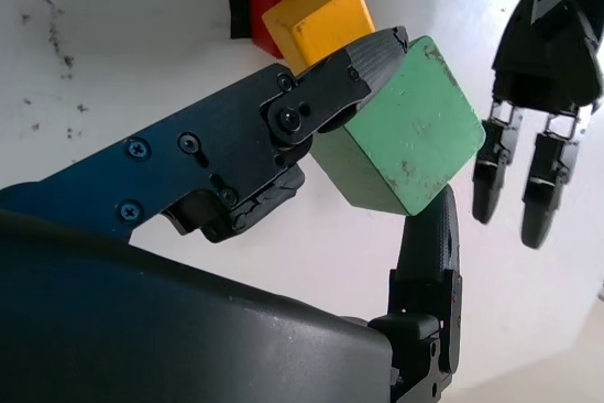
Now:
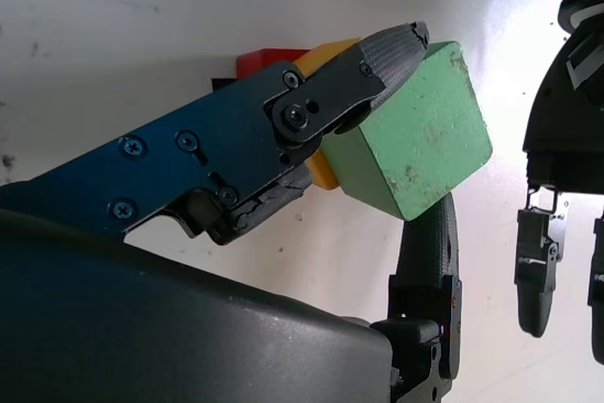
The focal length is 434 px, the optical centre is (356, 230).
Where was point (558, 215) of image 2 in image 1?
[512, 126]
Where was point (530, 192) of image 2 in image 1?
[494, 105]
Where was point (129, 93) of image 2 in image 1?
[160, 4]
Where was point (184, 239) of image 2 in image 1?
hidden
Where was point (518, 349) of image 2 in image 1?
[475, 234]
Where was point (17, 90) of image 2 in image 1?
[71, 1]
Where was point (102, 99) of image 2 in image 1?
[139, 10]
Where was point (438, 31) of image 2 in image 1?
out of view
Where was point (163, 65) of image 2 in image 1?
out of view
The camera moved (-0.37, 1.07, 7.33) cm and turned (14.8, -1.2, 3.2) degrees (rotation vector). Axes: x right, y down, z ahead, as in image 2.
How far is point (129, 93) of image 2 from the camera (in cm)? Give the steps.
In image 1: (160, 4)
Lens distortion: small
Without the rotation = (160, 4) rotated by (-14.8, 1.2, -3.2) degrees = (179, 143)
Shift in x = 179 - 129 = 50 px
Pixels from centre = 179 - 356 = -177 px
Depth = (focal length * move right - pixels from centre * move ahead) / shift = (434 * (-0.37) - (-177) * 7.33) / 50 = (-160.58 - (-1297.41)) / 50 = 1136.83 / 50 = 22.7 cm
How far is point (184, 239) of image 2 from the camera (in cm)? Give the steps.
In image 1: hidden, so can't triangulate
Depth by eye ≈ 26.2 cm
